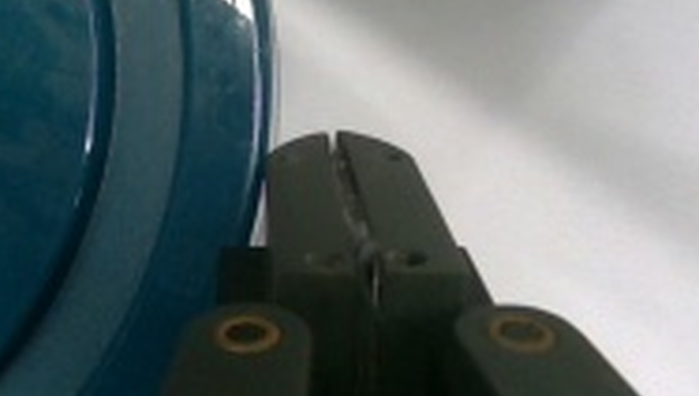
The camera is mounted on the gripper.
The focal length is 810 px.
Does the spot at (271, 323) lie farther from the camera than the spot at (652, 240)?
Nope
How far is the spot at (323, 28) away from the spot at (271, 323), in mm?
About 106 mm.
depth of the spot at (323, 28)
Give it in mm.
Around 168 mm.
Who's farther from the camera here, the spot at (338, 375) or the spot at (652, 1)?
The spot at (652, 1) is the farther one.
Need depth of the spot at (102, 54) from the camera. Give it in mm.
97 mm, roughly.
